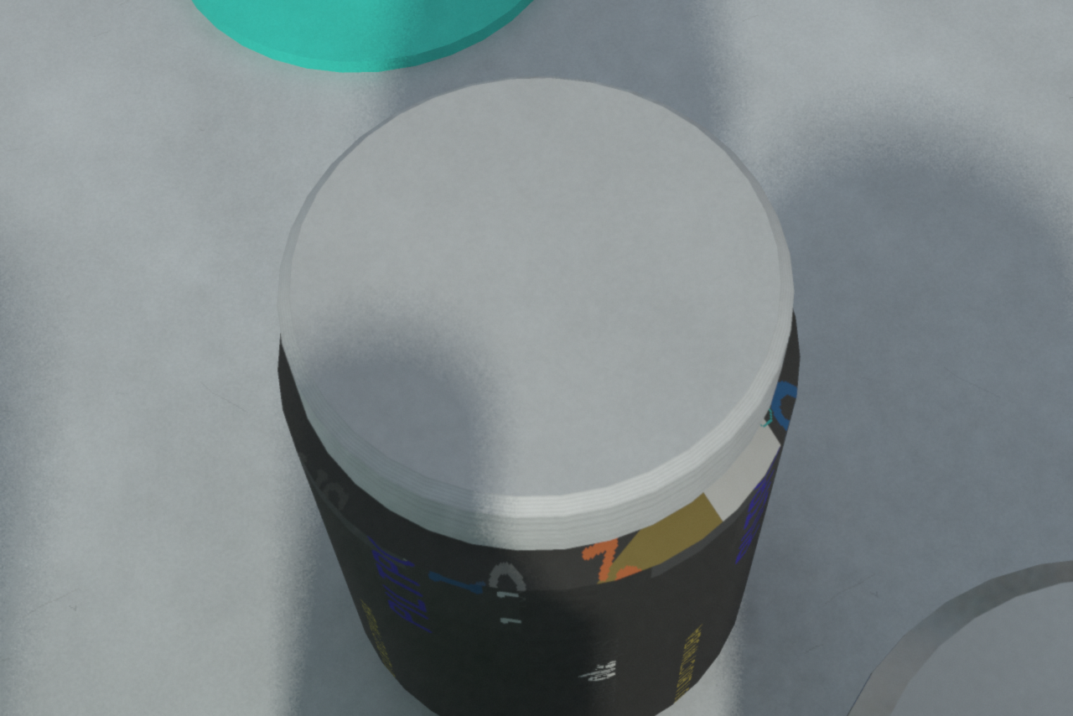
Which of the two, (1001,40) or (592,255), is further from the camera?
(1001,40)

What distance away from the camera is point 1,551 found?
0.999 feet

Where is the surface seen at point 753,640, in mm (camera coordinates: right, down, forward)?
(41, 54, 292)

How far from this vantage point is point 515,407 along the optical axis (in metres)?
0.198

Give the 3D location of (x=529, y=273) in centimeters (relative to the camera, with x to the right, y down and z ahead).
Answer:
(-0.1, -1.1, 20.7)

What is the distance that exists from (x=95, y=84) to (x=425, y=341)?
19.2 centimetres

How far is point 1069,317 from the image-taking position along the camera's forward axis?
0.324 meters

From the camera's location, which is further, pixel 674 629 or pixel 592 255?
pixel 674 629

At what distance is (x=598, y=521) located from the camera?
19.6cm

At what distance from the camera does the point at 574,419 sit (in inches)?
7.73

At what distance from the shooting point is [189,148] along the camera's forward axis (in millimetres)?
351

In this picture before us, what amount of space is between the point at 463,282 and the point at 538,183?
0.019m

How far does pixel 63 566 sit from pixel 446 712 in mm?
85

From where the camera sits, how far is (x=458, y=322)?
20.4cm

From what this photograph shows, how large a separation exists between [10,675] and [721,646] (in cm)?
13.5

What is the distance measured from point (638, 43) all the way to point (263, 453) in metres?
0.133

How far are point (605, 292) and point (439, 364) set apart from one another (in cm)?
2.4

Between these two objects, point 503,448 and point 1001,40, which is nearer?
point 503,448

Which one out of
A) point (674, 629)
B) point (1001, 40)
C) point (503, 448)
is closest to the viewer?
point (503, 448)

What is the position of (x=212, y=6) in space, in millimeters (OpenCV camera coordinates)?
(-77, -84, 366)

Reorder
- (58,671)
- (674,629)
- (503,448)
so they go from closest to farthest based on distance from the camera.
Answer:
(503,448) < (674,629) < (58,671)

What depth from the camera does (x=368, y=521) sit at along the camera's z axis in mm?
211

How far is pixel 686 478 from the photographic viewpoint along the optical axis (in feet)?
0.643
